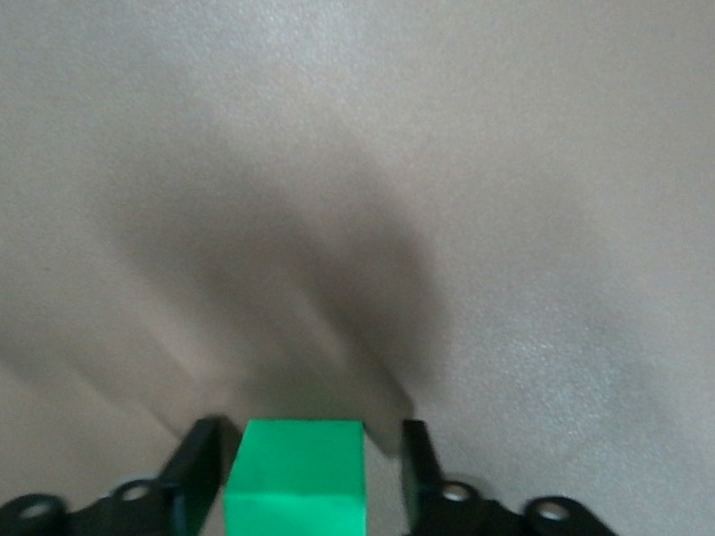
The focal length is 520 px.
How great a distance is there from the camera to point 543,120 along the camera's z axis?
0.417 ft

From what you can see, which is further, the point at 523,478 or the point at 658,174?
the point at 523,478

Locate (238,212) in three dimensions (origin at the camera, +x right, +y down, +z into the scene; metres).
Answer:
(-0.031, -0.014, 0.131)

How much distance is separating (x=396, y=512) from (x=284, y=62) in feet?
0.432

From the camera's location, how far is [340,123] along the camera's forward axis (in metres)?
0.126

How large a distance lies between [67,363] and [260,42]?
10.0cm

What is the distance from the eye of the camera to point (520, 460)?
0.150m

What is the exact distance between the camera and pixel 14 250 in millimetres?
134

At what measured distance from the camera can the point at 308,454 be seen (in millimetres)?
134

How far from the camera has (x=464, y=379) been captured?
0.144m

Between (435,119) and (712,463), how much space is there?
12.7 cm

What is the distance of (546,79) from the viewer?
124mm

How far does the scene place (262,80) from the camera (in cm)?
12.3

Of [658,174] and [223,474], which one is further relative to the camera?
[223,474]

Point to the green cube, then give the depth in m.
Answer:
(296, 500), 0.117 m

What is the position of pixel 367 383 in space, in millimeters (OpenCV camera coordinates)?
(3, 33, 146)
